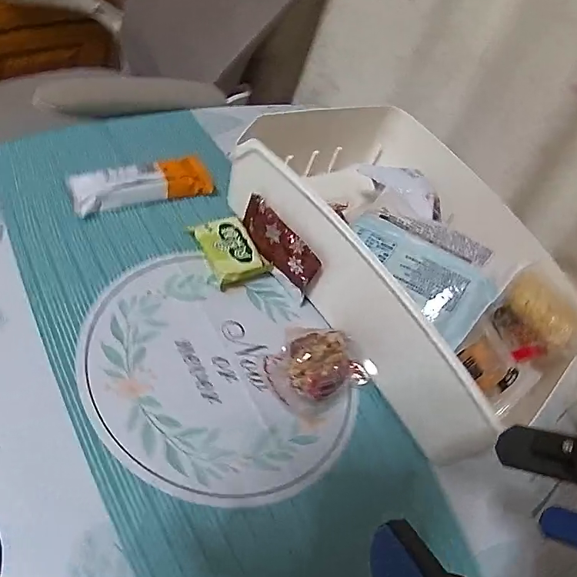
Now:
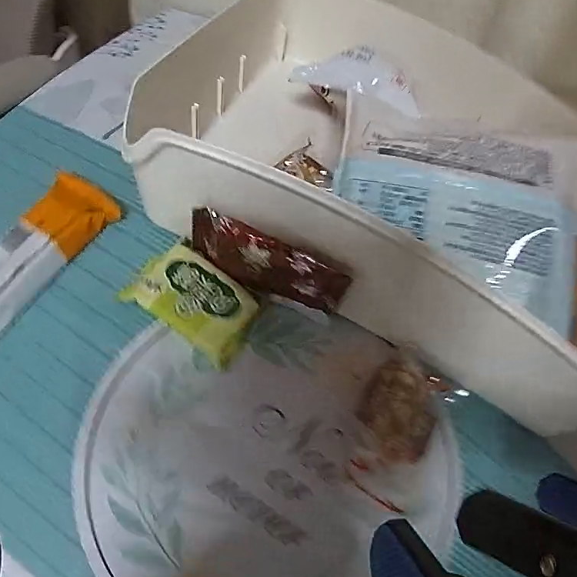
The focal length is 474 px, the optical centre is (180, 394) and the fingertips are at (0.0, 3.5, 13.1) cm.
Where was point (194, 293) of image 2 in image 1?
[229, 242]
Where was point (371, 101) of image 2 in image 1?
[397, 195]
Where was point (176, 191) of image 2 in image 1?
[248, 181]
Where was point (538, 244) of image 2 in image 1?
[454, 291]
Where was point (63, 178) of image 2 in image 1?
[191, 157]
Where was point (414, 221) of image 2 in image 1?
[380, 258]
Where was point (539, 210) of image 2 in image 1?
[464, 274]
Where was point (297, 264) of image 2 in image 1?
[294, 245]
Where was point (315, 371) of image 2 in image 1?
[277, 322]
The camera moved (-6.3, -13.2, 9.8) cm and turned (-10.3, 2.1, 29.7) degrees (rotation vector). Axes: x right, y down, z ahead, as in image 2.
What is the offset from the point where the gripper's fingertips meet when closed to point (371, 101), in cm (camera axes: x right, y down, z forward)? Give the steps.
Same point in image 1: (397, 195)
Lens distortion: too large to triangulate
Depth ≈ 23.1 cm
Right of the camera ≈ 11.6 cm
Down from the camera ≈ -17.8 cm
From the fingertips = (right, down, depth) − fingertips = (11.6, -17.8, 23.1) − (0.0, 3.5, 13.1) = (11.6, -21.3, 10.0) cm
Would the fingertips close on that exact spot? no
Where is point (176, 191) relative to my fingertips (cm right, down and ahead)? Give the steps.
Same point in image 1: (248, 181)
Lens distortion: too large to triangulate
Depth ≈ 22.4 cm
Right of the camera ≈ -0.2 cm
Down from the camera ≈ -10.2 cm
From the fingertips = (right, down, depth) − fingertips = (-0.2, -10.2, 22.4) − (0.0, 3.5, 13.1) = (-0.2, -13.7, 9.3) cm
Would the fingertips close on that exact spot? no
